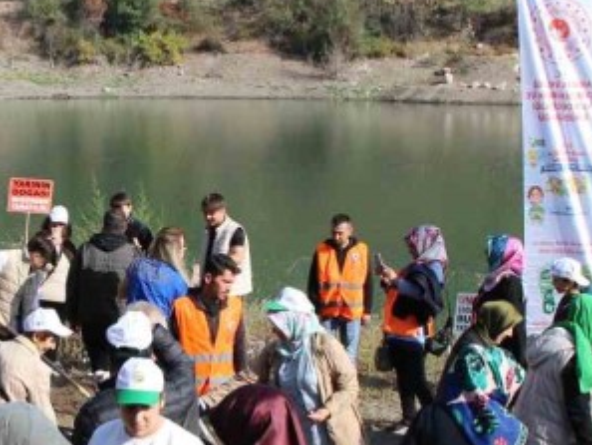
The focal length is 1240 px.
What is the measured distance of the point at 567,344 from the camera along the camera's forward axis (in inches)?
211

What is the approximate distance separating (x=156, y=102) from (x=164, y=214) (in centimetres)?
2735

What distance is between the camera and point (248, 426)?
3.56 metres

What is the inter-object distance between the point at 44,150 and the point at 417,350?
2801cm

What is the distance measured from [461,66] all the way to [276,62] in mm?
8124

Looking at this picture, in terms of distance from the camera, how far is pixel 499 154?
111 feet

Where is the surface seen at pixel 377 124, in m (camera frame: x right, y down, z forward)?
(2.71, -3.26, 42.21)

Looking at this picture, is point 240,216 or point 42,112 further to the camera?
point 42,112

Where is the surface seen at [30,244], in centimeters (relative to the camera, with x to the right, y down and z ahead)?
(-172, 14, 798)

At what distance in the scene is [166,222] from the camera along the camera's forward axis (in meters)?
22.4

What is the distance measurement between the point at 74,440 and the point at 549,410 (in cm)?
205

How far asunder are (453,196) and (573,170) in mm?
18583

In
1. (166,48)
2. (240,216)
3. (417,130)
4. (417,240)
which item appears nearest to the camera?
(417,240)

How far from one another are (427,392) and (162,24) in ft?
168

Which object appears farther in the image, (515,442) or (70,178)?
(70,178)

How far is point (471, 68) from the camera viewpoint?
5200 centimetres

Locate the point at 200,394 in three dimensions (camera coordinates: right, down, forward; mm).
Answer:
(-469, 840, 6038)

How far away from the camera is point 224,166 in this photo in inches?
1213

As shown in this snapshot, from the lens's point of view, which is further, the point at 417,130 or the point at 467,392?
the point at 417,130

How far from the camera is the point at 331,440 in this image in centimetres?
524

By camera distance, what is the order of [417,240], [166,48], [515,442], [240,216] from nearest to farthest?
1. [515,442]
2. [417,240]
3. [240,216]
4. [166,48]

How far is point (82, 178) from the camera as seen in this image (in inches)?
1138

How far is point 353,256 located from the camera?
8330 millimetres
